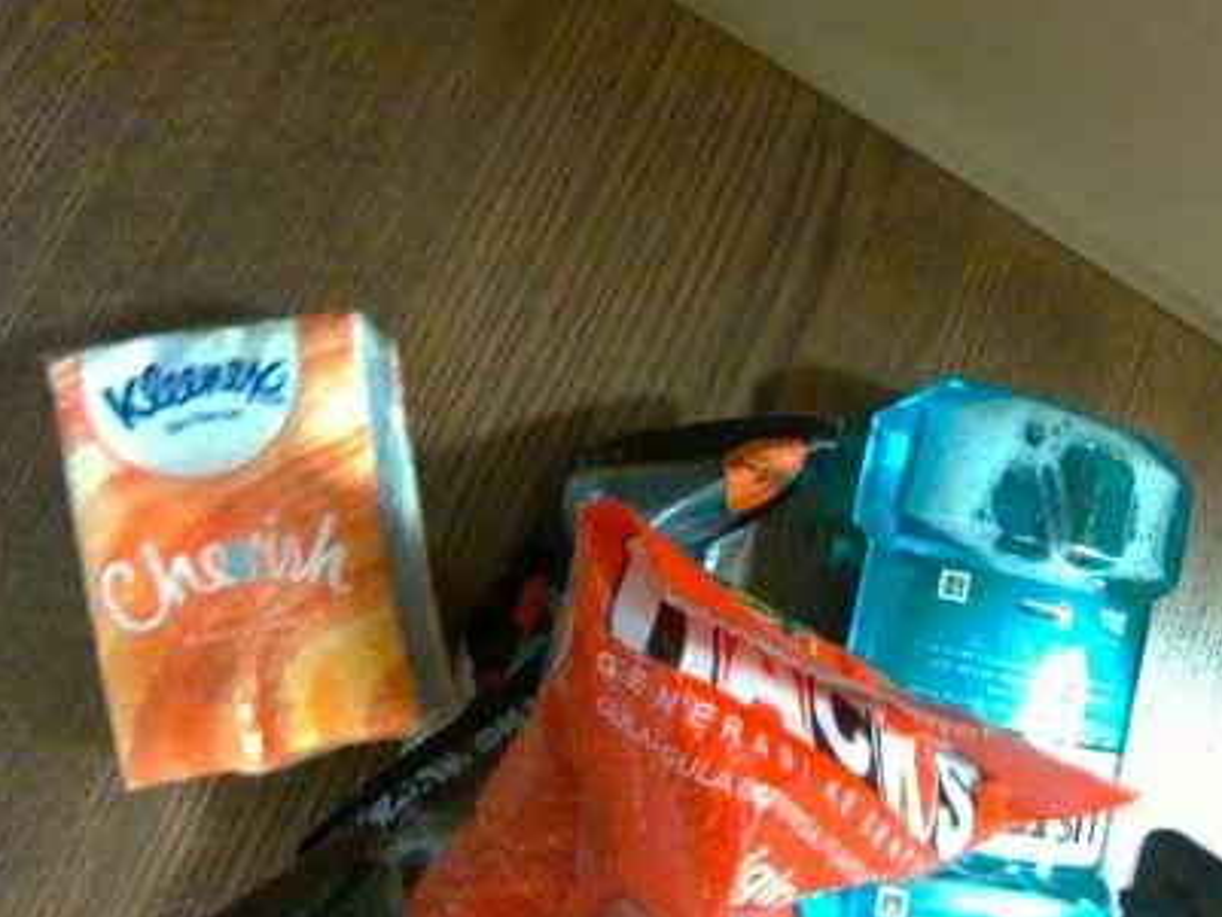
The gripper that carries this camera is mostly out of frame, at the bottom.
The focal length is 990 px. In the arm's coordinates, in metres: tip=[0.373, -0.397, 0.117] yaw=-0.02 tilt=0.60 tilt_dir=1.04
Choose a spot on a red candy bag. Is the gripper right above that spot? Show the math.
Red candy bag: pixel (723, 781)
Where the gripper would land: (686, 820)
Gap right in the picture ≈ 0.004 m
Gap up in the picture ≈ 0.005 m
Picture right, in the arm's axes = (cos(yaw), sin(yaw)) = (cos(-0.02), sin(-0.02)) = (1.000, -0.020)
Picture up, in the arm's axes = (-sin(yaw), cos(yaw)) = (0.020, 1.000)
Move = gap right × picture right + gap up × picture up = 0.004 × (1.000, -0.020) + 0.005 × (0.020, 1.000) = (0.004, 0.005) m
Goal = tip + move = (0.373, -0.397) + (0.004, 0.005) = (0.377, -0.392) m
Distance to move = √(0.004² + 0.005²) = 0.006 m
Lined up (within 0.02 m)? 0.006 < 0.02, so yes
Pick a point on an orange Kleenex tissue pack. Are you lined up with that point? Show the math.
Orange Kleenex tissue pack: pixel (230, 424)
Where the gripper would land: (686, 820)
Gap right in the picture ≈ -0.062 m
Gap up in the picture ≈ 0.054 m
Picture right, in the arm's axes = (cos(yaw), sin(yaw)) = (cos(-0.02), sin(-0.02)) = (1.000, -0.020)
Picture up, in the arm's axes = (-sin(yaw), cos(yaw)) = (0.020, 1.000)
Move = gap right × picture right + gap up × picture up = -0.062 × (1.000, -0.020) + 0.054 × (0.020, 1.000) = (-0.061, 0.055) m
Goal = tip + move = (0.373, -0.397) + (-0.061, 0.055) = (0.312, -0.342) m
Distance to move = √((-0.061)² + 0.055²) = 0.082 m
Lined up (within 0.02 m)? 0.082 ≥ 0.02, so no
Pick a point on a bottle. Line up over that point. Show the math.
Bottle: pixel (1022, 504)
Where the gripper would land: (686, 820)
Gap right in the picture ≈ 0.085 m
Gap up in the picture ≈ 0.048 m
Picture right, in the arm's axes = (cos(yaw), sin(yaw)) = (cos(-0.02), sin(-0.02)) = (1.000, -0.020)
Picture up, in the arm's axes = (-sin(yaw), cos(yaw)) = (0.020, 1.000)
Move = gap right × picture right + gap up × picture up = 0.085 × (1.000, -0.020) + 0.048 × (0.020, 1.000) = (0.086, 0.046) m
Goal = tip + move = (0.373, -0.397) + (0.086, 0.046) = (0.459, -0.351) m
Distance to move = √(0.086² + 0.046²) = 0.098 m
Lined up to begin with (within 0.02 m)? 0.098 ≥ 0.02, so no
